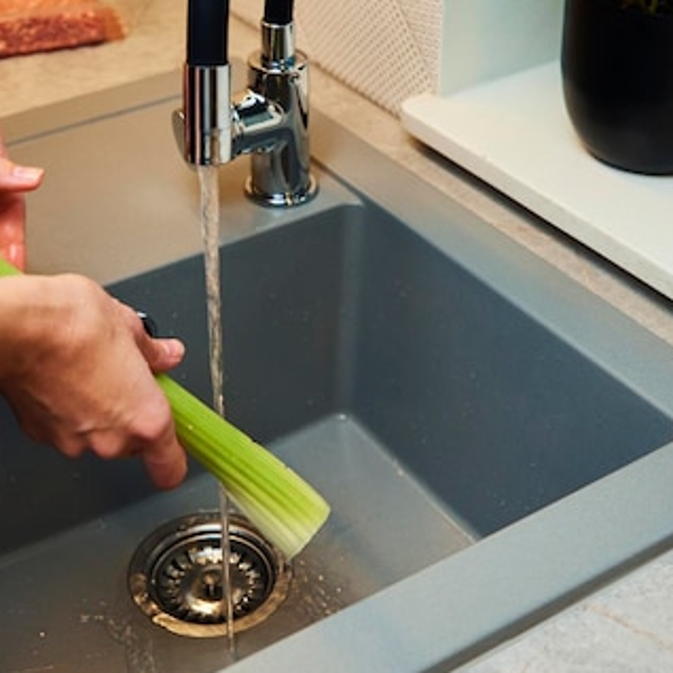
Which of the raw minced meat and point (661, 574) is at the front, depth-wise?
point (661, 574)
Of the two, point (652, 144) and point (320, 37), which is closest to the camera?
point (652, 144)
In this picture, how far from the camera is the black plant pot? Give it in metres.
about 1.34 m
